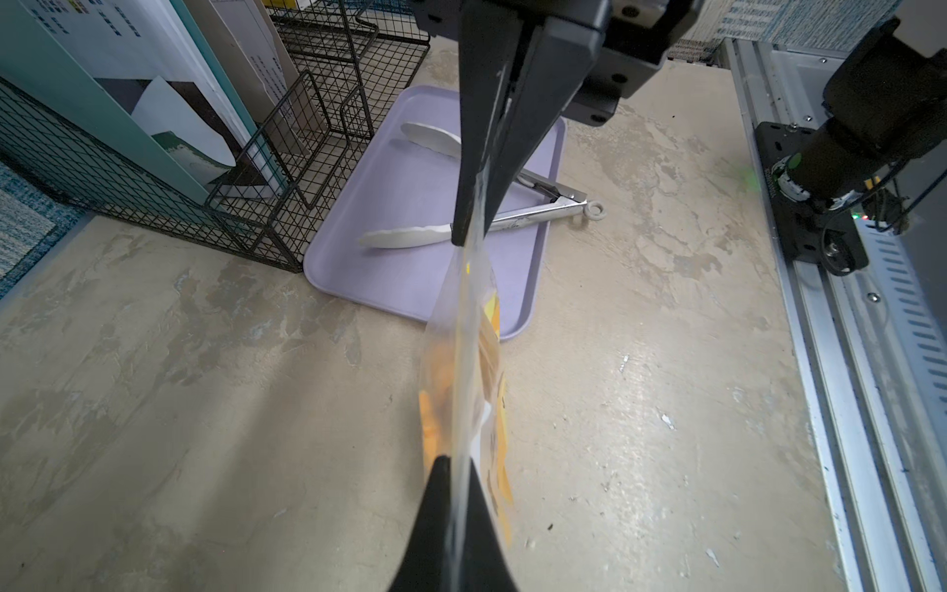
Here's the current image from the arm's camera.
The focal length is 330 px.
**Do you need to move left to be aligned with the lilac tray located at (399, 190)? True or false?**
True.

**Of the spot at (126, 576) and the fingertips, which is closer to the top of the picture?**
The fingertips.

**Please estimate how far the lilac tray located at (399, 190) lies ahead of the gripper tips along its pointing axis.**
31.1 cm.

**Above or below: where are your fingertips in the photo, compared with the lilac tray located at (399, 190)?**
Below.

